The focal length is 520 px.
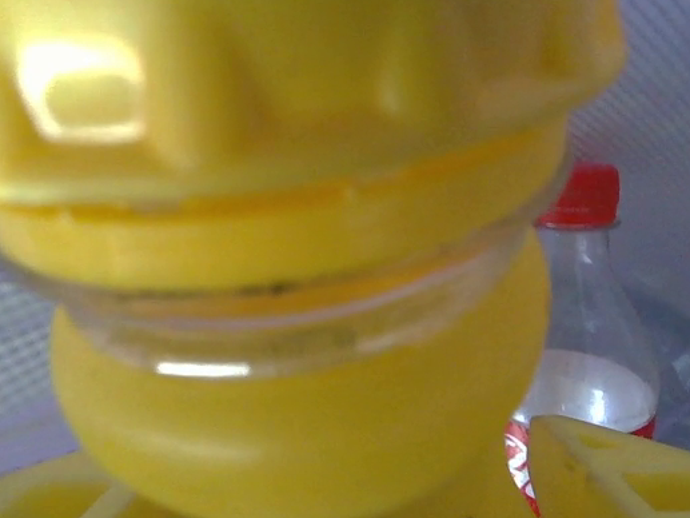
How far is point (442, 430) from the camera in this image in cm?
6.3

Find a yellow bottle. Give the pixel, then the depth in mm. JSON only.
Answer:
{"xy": [296, 359], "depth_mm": 61}

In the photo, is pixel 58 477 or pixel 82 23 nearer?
pixel 82 23

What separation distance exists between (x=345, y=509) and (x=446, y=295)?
2.8 cm

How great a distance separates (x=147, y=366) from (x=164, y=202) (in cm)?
2.2

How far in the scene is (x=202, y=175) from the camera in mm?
52

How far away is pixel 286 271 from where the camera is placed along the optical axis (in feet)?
0.185

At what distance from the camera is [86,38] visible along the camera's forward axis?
5.1cm

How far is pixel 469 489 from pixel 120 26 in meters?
0.068

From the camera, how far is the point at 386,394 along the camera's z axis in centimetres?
6.1

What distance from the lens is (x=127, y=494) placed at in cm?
6.8

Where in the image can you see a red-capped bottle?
(583,319)

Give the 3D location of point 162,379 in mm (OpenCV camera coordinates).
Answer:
(-22, 14, 63)

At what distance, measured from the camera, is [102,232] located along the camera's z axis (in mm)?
57

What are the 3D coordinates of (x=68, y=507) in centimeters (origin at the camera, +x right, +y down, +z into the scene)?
(-3.9, 3.5, 7.4)

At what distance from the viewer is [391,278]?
0.061 m
